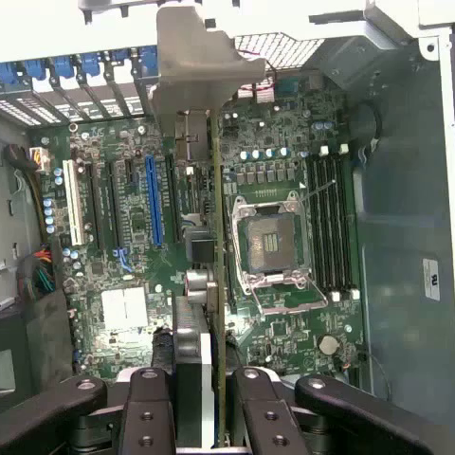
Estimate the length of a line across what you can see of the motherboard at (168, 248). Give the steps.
Actual size ~ 31.7 cm
Edge pixels: (56, 268), (355, 217)
Size in the image = sqrt((355 - 56)**2 + (268 - 217)**2) = 303 px
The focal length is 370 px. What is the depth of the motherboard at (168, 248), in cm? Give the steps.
Distance = focal length * actual size / size in the image = 370 * 31.7 / 303 = 38.7 cm
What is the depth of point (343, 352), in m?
0.395
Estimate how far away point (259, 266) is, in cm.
38.8
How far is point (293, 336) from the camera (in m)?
0.395
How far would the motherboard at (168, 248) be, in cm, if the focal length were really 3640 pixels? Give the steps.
Distance = focal length * actual size / size in the image = 3640 * 31.7 / 303 = 380.8 cm
